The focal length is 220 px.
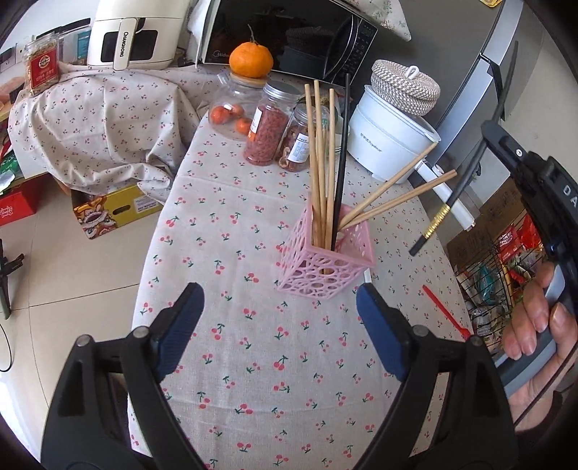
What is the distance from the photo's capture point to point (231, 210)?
30.7cm

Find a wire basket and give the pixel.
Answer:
(505, 281)

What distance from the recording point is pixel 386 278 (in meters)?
0.326

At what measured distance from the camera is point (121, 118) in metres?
0.352

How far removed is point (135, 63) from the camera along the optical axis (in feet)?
1.001

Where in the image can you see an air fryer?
[134,36]

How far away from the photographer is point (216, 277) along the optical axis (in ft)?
0.805

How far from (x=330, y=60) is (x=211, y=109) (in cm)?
36.5

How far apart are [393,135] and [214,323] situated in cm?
47.9

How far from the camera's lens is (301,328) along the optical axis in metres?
0.238

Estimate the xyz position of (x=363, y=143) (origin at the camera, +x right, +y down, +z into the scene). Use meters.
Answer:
(0.196, -0.196, 0.468)

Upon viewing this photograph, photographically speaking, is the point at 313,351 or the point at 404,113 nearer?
the point at 313,351

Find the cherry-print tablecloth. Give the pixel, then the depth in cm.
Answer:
[252,354], 20.3 cm

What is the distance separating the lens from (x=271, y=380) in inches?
7.51

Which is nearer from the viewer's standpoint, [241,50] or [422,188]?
[422,188]

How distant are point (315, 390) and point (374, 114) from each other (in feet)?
1.685

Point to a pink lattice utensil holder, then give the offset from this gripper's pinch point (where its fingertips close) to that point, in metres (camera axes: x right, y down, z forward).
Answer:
(327,258), offset (0.044, -0.006, 0.066)

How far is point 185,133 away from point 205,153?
20.2cm

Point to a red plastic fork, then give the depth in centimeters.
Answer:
(445, 313), 31.2 centimeters

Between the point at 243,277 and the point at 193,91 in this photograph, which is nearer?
the point at 243,277

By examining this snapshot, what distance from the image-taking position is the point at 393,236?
39.9 cm

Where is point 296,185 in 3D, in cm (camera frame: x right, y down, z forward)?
(2.9, -7.3, 38.7)

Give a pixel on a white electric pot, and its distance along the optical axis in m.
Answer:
[392, 141], 0.417 m
